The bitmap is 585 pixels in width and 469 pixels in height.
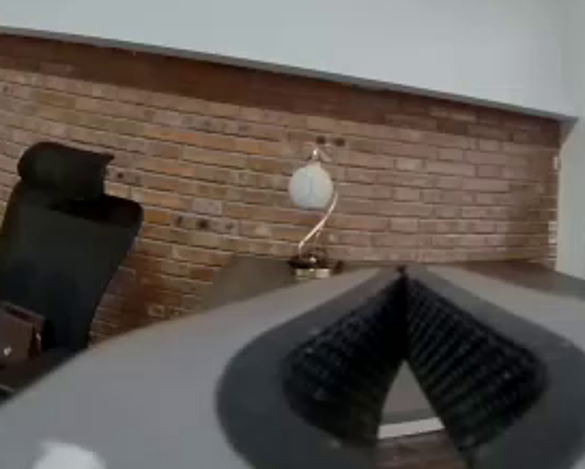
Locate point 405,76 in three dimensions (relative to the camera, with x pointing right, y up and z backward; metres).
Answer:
(0.368, 0.521, -0.949)

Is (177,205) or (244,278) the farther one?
(177,205)

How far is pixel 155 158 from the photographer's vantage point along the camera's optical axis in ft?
3.69

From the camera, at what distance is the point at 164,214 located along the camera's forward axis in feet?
3.78

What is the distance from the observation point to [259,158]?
1117 millimetres

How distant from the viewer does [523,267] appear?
1075 millimetres

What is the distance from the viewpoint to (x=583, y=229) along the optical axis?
3.349 feet

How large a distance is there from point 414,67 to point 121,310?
1.34 m

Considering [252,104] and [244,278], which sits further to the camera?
[252,104]

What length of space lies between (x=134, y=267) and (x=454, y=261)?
3.762ft

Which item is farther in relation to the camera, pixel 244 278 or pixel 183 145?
pixel 183 145

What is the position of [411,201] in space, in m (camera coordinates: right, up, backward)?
(0.429, 0.106, -1.139)

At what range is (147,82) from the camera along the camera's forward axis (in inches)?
42.75

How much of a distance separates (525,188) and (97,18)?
1791mm

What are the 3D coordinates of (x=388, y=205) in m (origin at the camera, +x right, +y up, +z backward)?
(0.337, 0.093, -1.142)

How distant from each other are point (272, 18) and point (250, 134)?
406 millimetres

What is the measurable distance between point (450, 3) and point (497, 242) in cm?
99.6

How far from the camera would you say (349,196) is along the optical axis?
113.8 cm

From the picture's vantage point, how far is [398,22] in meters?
0.92

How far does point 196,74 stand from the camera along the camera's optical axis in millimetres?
1076

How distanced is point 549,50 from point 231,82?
133.2cm
